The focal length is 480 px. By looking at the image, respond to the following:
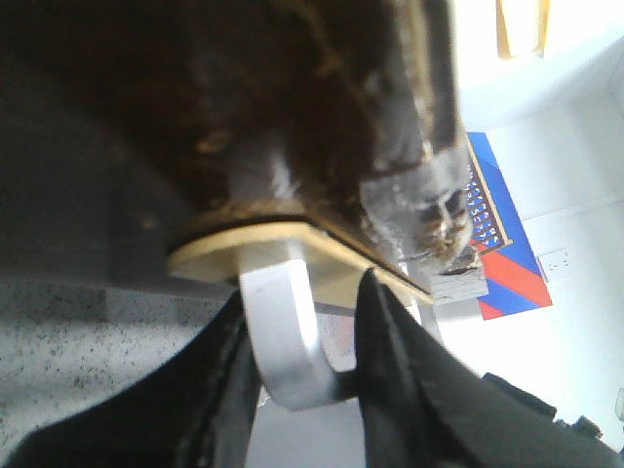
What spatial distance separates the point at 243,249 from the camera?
9.1 centimetres

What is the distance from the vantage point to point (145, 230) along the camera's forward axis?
0.09 metres

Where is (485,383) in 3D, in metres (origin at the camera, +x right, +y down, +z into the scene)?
(0.029, 0.029, 0.080)

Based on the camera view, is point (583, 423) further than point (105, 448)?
Yes

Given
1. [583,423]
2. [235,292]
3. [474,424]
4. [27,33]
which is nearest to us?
[27,33]

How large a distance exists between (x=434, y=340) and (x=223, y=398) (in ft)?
0.14

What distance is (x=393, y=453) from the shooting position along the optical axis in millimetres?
89

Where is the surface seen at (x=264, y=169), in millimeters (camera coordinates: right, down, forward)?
(-8, -7, 77)

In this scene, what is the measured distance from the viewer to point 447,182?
0.10 metres

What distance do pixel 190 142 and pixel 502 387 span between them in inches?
21.74

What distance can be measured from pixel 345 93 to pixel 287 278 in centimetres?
4.8

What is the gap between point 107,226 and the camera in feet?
0.28

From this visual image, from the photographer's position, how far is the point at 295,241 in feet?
0.31

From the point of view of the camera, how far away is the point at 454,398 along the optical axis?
7.5cm

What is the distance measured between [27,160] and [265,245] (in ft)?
0.14

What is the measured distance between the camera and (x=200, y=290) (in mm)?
135

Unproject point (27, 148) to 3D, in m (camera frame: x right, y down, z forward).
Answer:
(-0.036, -0.008, 0.061)

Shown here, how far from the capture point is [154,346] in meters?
0.29

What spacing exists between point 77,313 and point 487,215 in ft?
4.56

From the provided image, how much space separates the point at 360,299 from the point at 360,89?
0.07m

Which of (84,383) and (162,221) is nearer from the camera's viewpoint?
(162,221)

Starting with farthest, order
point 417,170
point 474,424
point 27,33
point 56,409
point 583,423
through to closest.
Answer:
1. point 583,423
2. point 56,409
3. point 417,170
4. point 474,424
5. point 27,33

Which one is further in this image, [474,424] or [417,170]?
[417,170]
